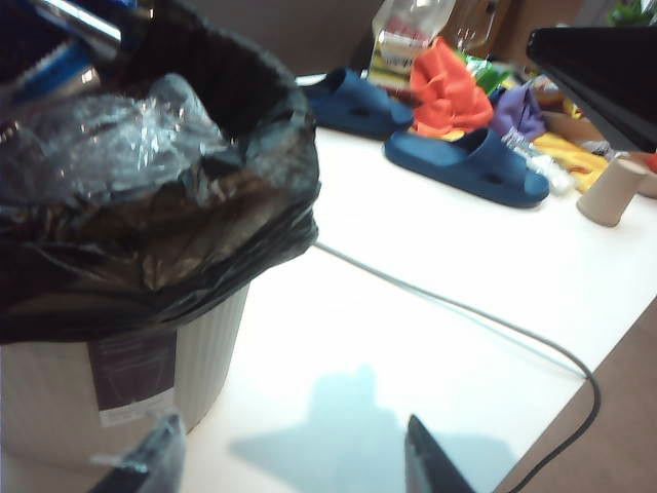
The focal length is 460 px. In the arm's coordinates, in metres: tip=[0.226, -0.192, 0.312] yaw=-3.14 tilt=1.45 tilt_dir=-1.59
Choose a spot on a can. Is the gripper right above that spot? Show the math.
Can: pixel (62, 380)
Going straight down, the gripper lands: below the picture
Error right in the picture ≈ -0.114 m
Error up in the picture ≈ 0.099 m
Picture right, in the arm's axes = (cos(yaw), sin(yaw)) = (cos(-3.14), sin(-3.14)) = (-1.000, -0.002)
Picture up, in the arm's axes = (-sin(yaw), cos(yaw)) = (0.002, -1.000)
Move = error right · picture right + error up · picture up = -0.114 · (-1.000, -0.002) + 0.099 · (0.002, -1.000) = (0.114, -0.099) m
New position = tip + move = (0.226, -0.192) + (0.114, -0.099) = (0.340, -0.291) m
Length of the move = √(0.114² + (-0.099)²) = 0.151 m
Lined up (within 0.02 m)? 0.151 ≥ 0.02, so no
